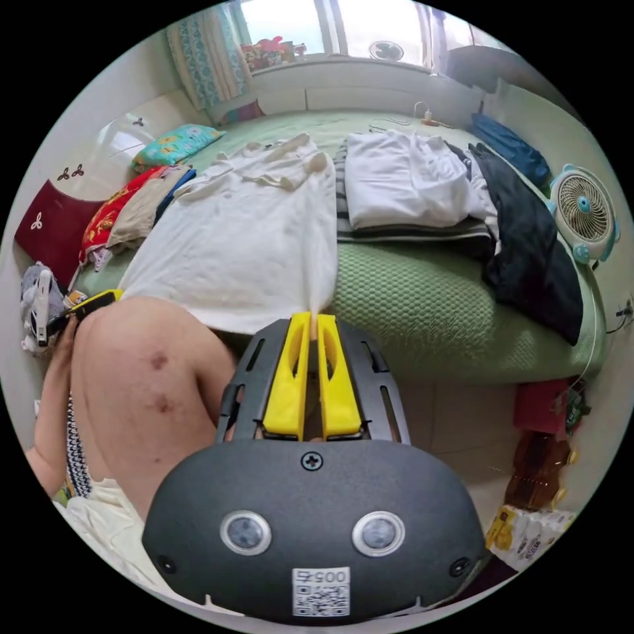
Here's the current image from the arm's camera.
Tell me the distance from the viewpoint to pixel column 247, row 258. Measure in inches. 9.1 inches
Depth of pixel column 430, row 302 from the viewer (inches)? 6.9 inches
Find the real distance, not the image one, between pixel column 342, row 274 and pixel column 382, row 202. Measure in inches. 4.1 inches
